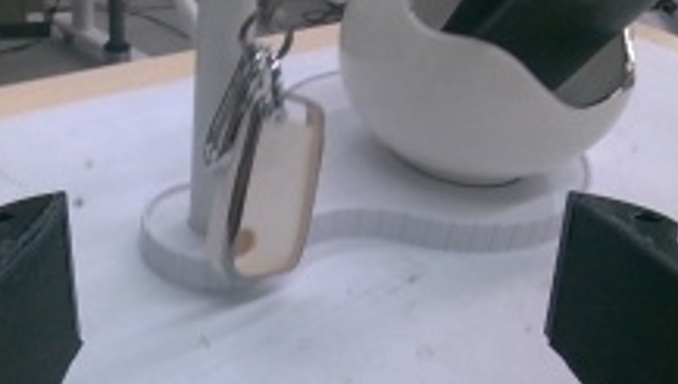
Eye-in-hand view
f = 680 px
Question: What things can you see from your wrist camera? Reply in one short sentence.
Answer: I can see a tag hanging from metal rings and a clip, a white post on a wavy-edged base, a white bowl-like holder with a dark object in it, a pale tabletop and two dark gripper fingers.

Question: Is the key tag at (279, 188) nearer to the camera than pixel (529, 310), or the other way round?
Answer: the key tag at (279, 188)

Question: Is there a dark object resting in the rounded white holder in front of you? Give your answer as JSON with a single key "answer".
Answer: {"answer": "yes"}

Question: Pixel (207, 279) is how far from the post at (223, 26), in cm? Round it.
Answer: 10 cm

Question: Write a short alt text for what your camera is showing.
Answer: A tag with a metal clip hangs by a white stand on a table, between two dark gripper fingers.

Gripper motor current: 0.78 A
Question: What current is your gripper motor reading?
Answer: 0.78 A

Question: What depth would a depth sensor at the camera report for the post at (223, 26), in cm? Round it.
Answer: 23 cm

